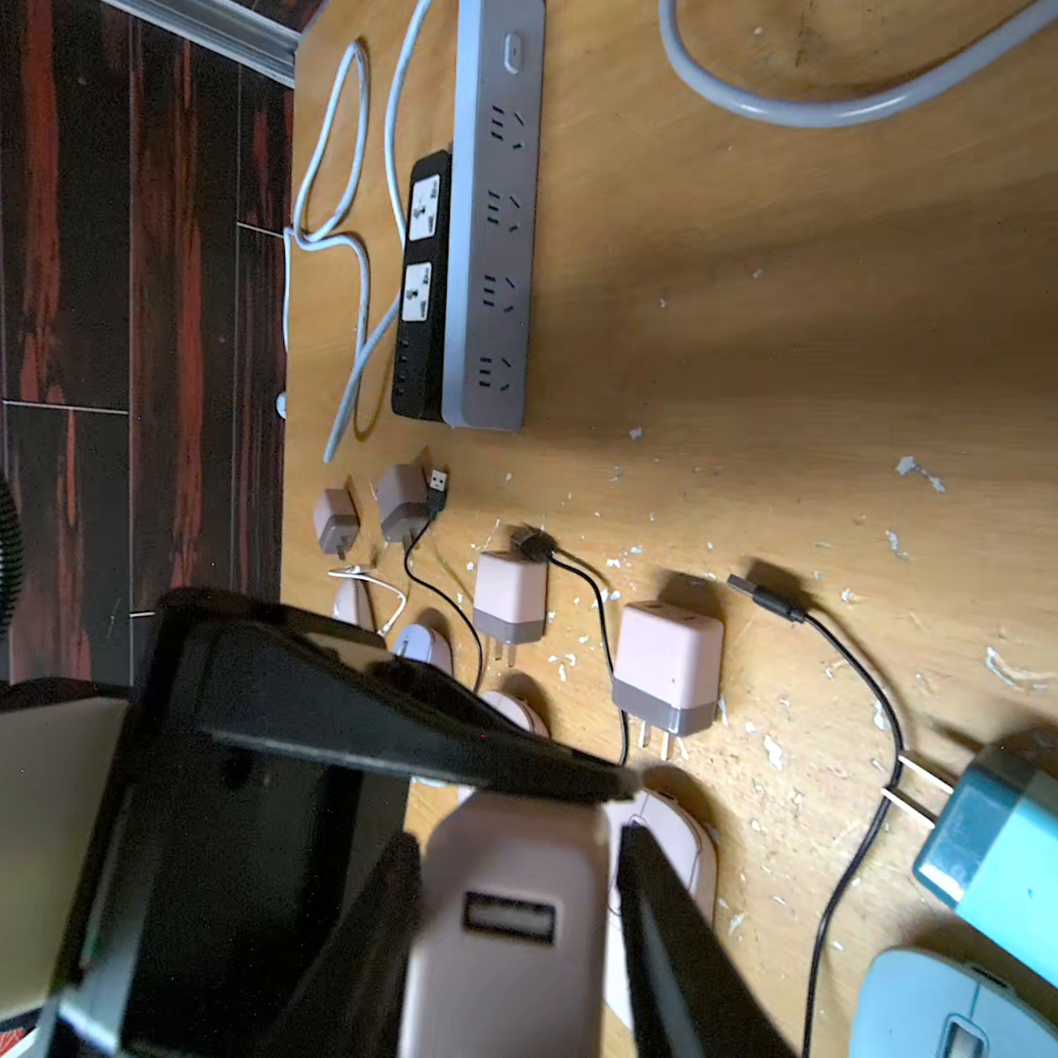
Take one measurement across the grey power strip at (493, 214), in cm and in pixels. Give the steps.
Actual size ≈ 4.9 cm
Edges: (450, 212), (534, 216)
Size in the image = √((534 - 450)² + (216 - 212)²) = 84 px
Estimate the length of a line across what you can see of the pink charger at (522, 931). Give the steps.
Actual size ≈ 2.3 cm
Edges: (421, 923), (603, 939)
Size in the image = √((603 - 421)² + (939 - 923)²) = 183 px
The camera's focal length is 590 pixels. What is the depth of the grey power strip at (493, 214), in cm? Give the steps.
Depth = focal length × actual size / size in the image = 590 × 4.9 / 84 = 34.4 cm
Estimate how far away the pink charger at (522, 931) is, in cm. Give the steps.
Depth = focal length × actual size / size in the image = 590 × 2.3 / 183 = 7.4 cm
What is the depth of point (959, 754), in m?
0.188
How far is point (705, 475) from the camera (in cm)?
25.8
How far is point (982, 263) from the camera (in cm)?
18.1
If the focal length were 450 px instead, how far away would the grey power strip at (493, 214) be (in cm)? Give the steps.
Depth = focal length × actual size / size in the image = 450 × 4.9 / 84 = 26.2 cm
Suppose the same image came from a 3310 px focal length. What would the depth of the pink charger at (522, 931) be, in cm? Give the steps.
Depth = focal length × actual size / size in the image = 3310 × 2.3 / 183 = 41.6 cm
